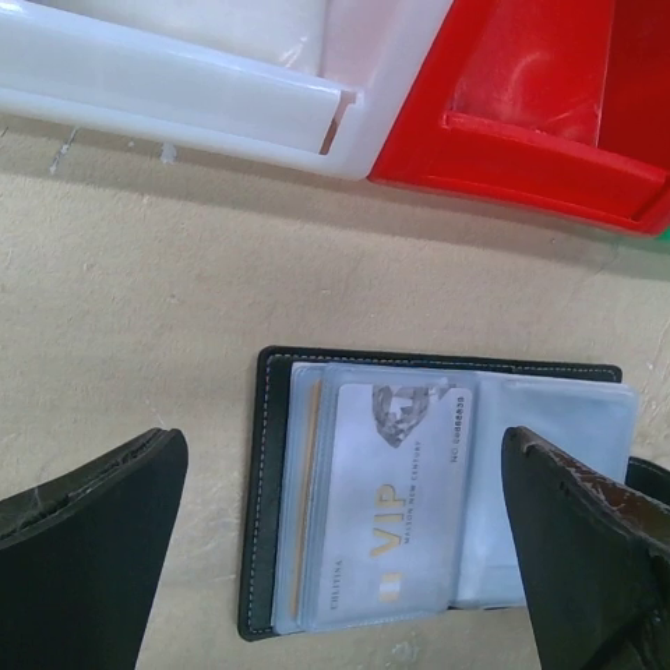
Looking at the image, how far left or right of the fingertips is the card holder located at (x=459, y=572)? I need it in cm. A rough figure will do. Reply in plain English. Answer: In the left-right direction, the card holder located at (x=459, y=572) is displaced from the claw by 4 cm right.
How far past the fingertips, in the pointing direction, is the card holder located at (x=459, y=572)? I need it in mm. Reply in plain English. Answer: The fingertips would come level with the card holder located at (x=459, y=572) after a forward move of 9 mm.
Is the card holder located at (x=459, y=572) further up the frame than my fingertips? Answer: No.
